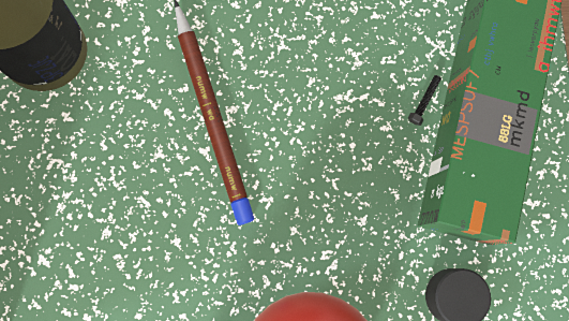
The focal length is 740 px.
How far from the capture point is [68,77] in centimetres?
41.2

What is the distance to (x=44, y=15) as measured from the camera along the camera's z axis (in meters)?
0.334

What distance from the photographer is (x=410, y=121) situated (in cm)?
42.9

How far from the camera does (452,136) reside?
0.392 meters

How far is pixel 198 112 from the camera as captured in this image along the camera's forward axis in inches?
16.62

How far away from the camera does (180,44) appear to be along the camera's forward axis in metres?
0.420

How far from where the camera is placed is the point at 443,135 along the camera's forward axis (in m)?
0.415

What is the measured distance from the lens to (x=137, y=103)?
420mm

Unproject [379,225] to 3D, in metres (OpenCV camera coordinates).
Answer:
(0.055, 0.037, 0.421)
